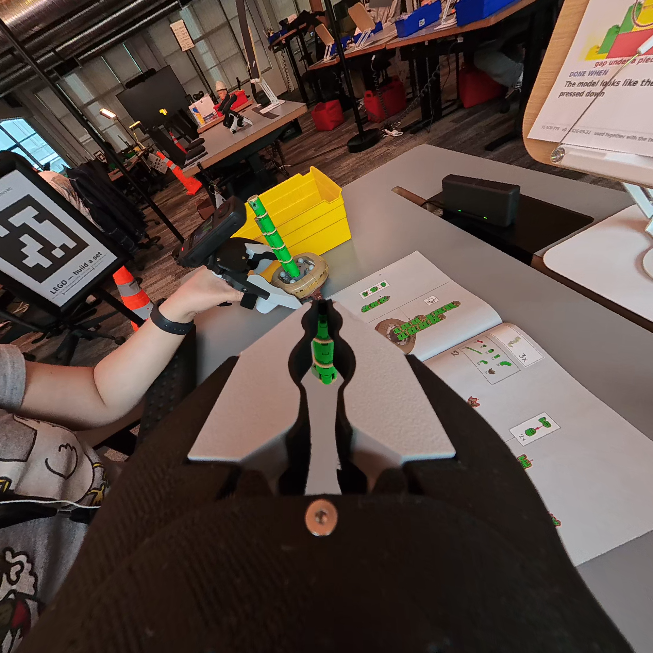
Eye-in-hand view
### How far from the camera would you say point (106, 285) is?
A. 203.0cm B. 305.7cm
B

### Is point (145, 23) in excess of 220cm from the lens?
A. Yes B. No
A

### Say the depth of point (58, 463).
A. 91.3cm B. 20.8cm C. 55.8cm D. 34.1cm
D

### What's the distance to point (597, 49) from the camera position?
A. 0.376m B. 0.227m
B

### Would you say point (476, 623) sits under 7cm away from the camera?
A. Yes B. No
A

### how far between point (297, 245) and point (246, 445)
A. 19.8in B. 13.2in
A

